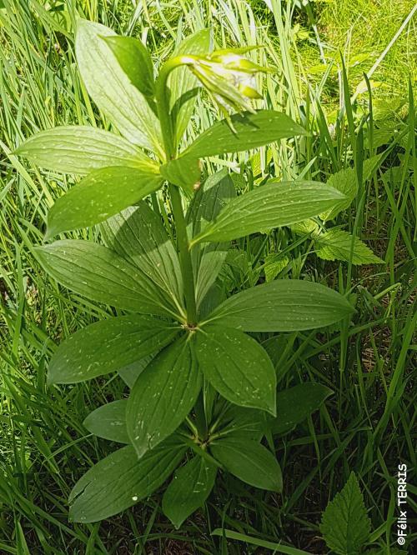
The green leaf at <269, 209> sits 859 millimetres from the camera.
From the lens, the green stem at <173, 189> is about 835 millimetres away.
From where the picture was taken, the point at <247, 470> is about 917 millimetres away.
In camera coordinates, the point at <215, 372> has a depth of 827 millimetres.
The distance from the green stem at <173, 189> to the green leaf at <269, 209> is 87 millimetres.
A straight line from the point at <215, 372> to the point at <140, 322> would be 97 millimetres long.
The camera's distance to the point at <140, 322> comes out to 887 millimetres.
